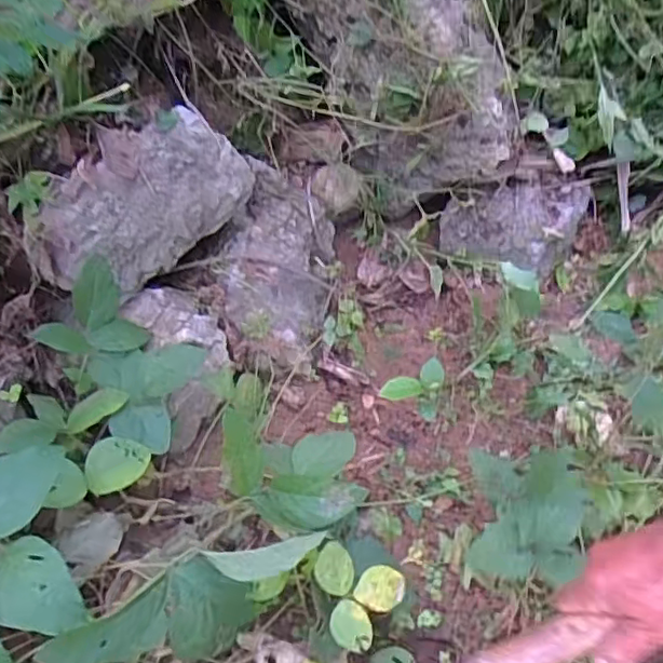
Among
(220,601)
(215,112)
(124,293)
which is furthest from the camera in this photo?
(215,112)

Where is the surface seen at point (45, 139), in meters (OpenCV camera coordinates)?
(-0.397, -0.266, 0.900)

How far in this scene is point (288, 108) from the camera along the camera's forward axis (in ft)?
3.22

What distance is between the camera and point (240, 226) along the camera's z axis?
1.01 metres

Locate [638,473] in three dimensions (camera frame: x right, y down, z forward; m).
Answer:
(0.416, 0.192, 0.876)

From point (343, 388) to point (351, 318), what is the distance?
113 mm

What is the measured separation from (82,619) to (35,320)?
18.48 inches

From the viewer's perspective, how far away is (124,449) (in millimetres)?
773

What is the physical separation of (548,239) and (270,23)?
54.3 centimetres

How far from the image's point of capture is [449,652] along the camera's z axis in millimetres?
743

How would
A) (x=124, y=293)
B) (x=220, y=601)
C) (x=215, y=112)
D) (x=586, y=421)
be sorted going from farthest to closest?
(x=215, y=112) > (x=124, y=293) > (x=586, y=421) > (x=220, y=601)

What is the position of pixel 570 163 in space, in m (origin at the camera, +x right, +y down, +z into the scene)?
(0.379, -0.266, 1.027)

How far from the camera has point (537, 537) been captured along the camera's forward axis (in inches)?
27.57

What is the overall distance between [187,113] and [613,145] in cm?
68.3

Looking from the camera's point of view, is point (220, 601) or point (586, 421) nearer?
point (220, 601)

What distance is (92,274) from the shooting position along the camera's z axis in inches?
33.78

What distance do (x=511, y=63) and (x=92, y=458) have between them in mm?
889

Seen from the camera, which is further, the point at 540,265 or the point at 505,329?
the point at 540,265

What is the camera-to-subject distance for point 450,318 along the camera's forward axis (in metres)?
1.05

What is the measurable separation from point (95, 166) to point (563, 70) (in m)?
0.77

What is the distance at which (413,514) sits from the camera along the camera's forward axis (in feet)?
2.80

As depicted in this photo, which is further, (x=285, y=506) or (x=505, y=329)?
(x=505, y=329)

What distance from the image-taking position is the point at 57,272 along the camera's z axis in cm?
84.6
